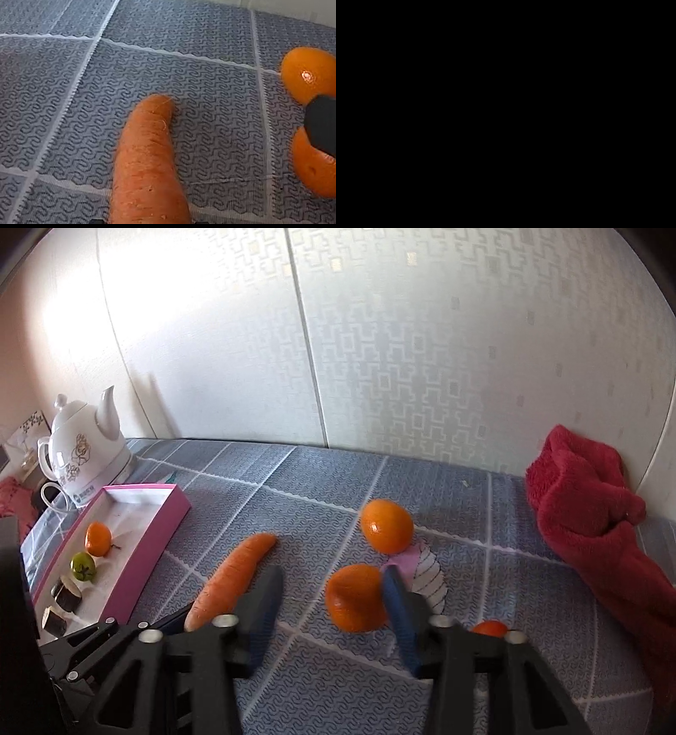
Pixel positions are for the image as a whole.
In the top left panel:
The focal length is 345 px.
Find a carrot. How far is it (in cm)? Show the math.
Pixel: (150, 192)
Edges: (108, 219), (190, 215)
Span in pixels = √((190 − 108)² + (219 − 215)²) = 82 px
Actual span ≈ 2.7 cm
Distance = focal length × actual span ÷ span in pixels = 345 × 2.7 ÷ 82 = 11.4 cm
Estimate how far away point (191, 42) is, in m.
0.22
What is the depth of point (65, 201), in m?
0.14
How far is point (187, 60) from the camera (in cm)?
20.5
